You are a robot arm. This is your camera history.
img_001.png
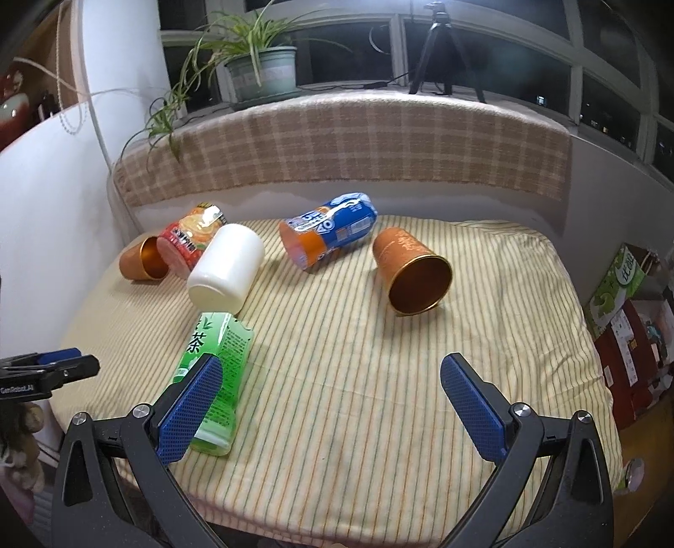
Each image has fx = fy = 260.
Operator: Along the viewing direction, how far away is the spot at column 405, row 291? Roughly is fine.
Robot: Depth: 27 cm.
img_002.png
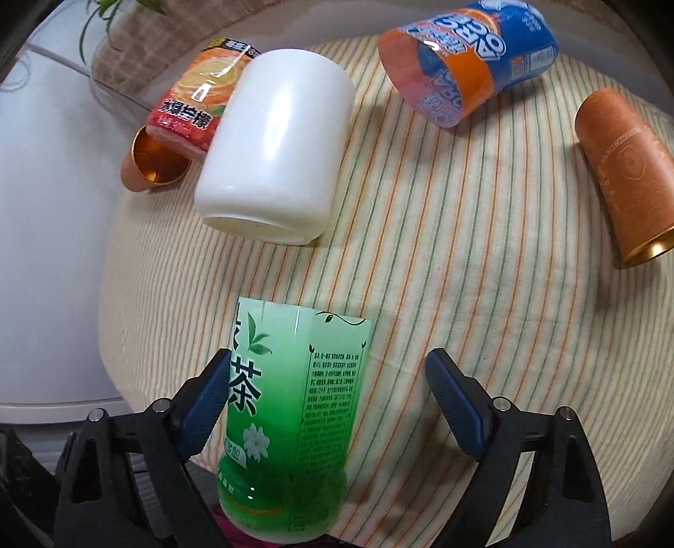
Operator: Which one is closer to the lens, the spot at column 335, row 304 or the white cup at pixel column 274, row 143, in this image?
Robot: I'd say the white cup at pixel column 274, row 143.
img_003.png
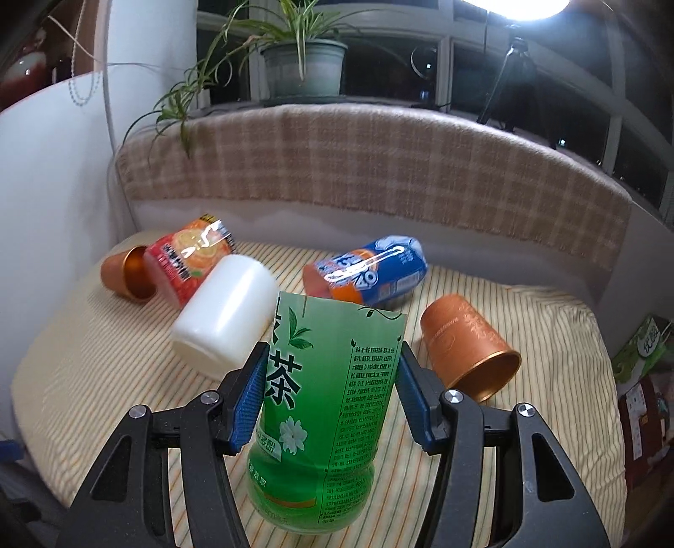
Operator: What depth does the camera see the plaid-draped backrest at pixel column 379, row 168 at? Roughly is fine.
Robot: It's 28 cm away.
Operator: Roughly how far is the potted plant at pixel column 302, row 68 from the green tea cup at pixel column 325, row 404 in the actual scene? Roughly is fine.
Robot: That's roughly 41 cm.
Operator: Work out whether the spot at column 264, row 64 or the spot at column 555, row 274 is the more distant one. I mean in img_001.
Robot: The farther one is the spot at column 264, row 64.
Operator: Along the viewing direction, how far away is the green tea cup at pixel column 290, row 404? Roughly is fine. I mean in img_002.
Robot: Around 8 cm.
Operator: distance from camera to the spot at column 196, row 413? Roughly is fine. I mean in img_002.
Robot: Its depth is about 7 cm.
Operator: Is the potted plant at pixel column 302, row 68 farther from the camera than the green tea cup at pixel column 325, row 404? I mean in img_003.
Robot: yes
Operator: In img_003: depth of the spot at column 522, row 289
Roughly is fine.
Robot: 27 cm or so.
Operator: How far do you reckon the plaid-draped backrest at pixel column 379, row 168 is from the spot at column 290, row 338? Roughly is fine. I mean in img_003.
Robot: Estimated: 25 cm.
